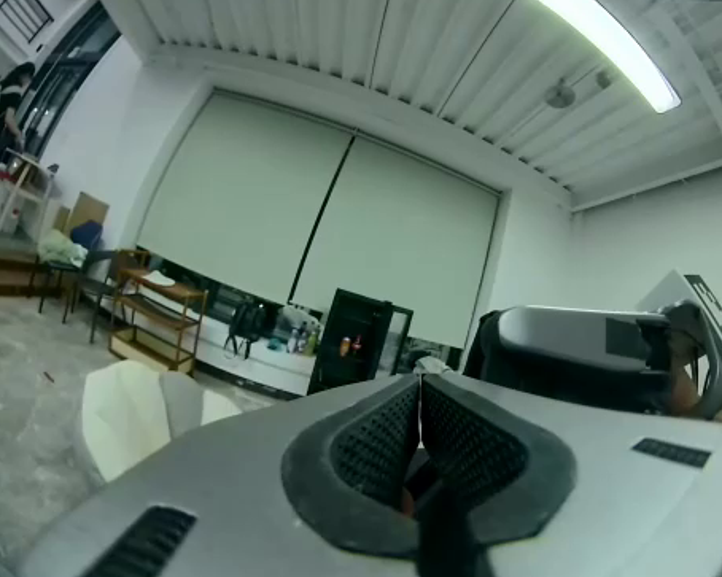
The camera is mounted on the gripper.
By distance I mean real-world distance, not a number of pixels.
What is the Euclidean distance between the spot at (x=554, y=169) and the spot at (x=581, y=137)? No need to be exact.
roughly 0.6 m

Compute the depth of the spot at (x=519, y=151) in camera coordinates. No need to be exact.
roughly 1.9 m

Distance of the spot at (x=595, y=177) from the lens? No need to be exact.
roughly 1.6 m

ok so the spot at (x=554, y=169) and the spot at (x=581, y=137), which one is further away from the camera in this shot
the spot at (x=554, y=169)

